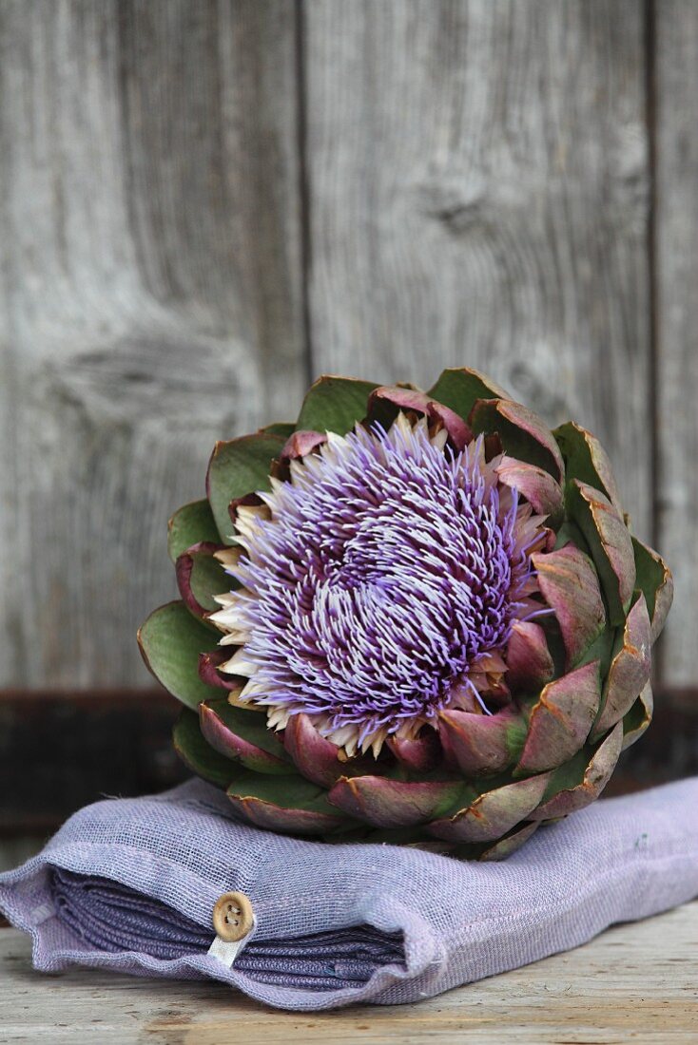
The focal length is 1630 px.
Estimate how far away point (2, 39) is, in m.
0.53
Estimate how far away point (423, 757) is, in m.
0.38
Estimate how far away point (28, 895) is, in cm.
39.1
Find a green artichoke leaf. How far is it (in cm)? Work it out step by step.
Pixel: (605, 544)
Edges: (577, 479), (624, 620)
Apparent span = sqrt((624 - 577)^2 + (620 - 479)^2) = 149 px
Actual span ≈ 3.6 cm
Distance from the camera = focal length * actual span / apparent span = 1630 * 3.6 / 149 = 39.4 cm
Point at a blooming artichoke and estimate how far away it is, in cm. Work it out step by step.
Pixel: (407, 619)
Edges: (139, 636), (670, 598)
Apparent span = sqrt((670 - 139)^2 + (636 - 598)^2) = 532 px
Actual span ≈ 13.0 cm
Distance from the camera = focal length * actual span / apparent span = 1630 * 13.0 / 532 = 39.8 cm
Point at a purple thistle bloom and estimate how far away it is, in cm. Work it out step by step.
Pixel: (380, 584)
Edges: (270, 722), (499, 459)
Apparent span = sqrt((499 - 270)^2 + (722 - 459)^2) = 349 px
Actual span ≈ 8.7 cm
Distance from the camera = focal length * actual span / apparent span = 1630 * 8.7 / 349 = 40.6 cm
